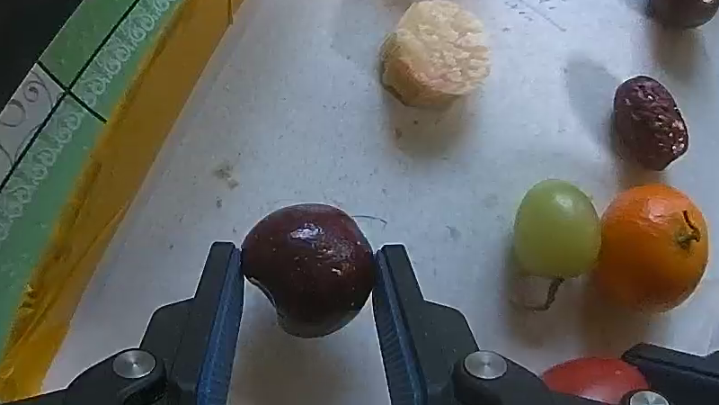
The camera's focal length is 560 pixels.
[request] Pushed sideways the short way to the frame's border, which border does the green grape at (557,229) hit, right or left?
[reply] right
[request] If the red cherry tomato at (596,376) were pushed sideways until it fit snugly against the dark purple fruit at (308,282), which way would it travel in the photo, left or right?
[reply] left
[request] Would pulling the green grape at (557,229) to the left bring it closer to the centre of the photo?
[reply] yes
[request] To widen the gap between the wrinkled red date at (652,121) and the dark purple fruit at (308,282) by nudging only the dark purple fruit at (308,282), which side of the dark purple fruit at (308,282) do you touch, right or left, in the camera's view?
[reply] right
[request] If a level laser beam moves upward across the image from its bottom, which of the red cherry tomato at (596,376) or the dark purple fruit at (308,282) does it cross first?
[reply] the red cherry tomato
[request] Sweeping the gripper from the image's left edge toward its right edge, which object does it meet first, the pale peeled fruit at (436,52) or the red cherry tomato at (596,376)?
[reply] the pale peeled fruit
